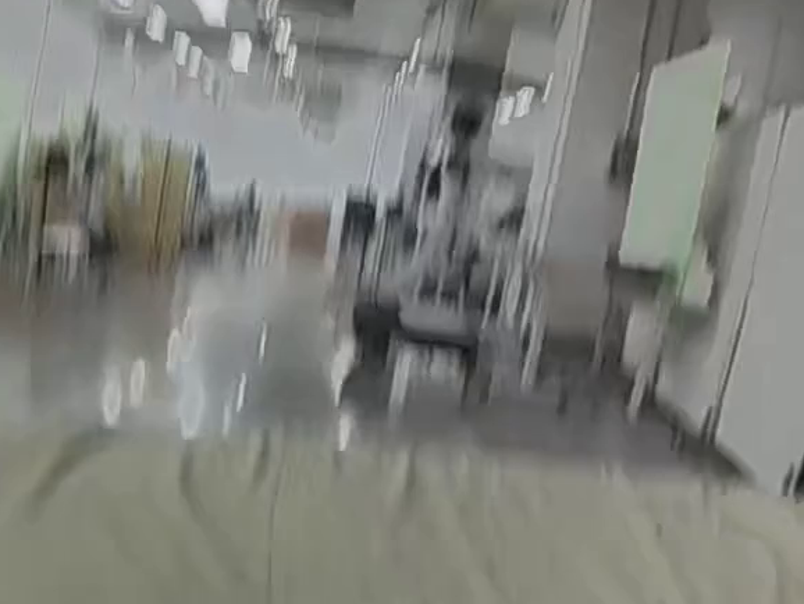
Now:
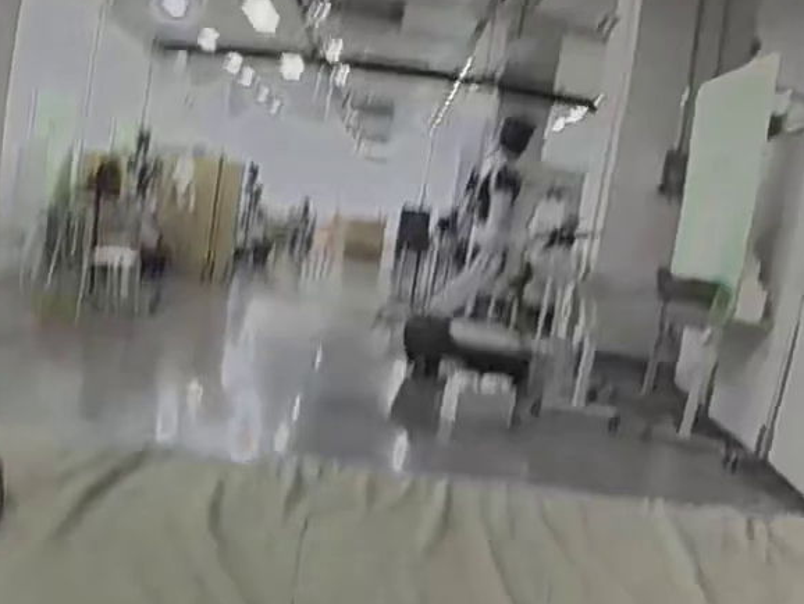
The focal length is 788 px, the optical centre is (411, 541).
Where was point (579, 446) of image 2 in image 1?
[527, 427]
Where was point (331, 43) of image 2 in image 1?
[280, 29]
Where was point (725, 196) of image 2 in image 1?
[673, 183]
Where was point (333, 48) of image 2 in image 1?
[281, 33]
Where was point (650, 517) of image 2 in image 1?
[608, 484]
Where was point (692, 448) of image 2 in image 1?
[638, 431]
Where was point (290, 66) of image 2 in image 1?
[238, 51]
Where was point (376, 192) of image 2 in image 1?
[322, 177]
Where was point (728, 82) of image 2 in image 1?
[678, 71]
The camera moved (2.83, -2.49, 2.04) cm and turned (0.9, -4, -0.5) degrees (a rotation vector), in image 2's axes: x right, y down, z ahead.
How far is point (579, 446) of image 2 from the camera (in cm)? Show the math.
In image 1: (527, 427)
Lens distortion: small
Corrected for the turn = (527, 427) rotated by (-0.9, 4, 0.5) degrees = (585, 439)
Disparity in y = 439 − 446 = -7 px, too small to triangulate
Estimated depth ≈ 359.3 cm
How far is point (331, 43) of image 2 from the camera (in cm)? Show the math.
In image 1: (280, 29)
Lens distortion: too large to triangulate
Estimated depth ≈ 648.1 cm
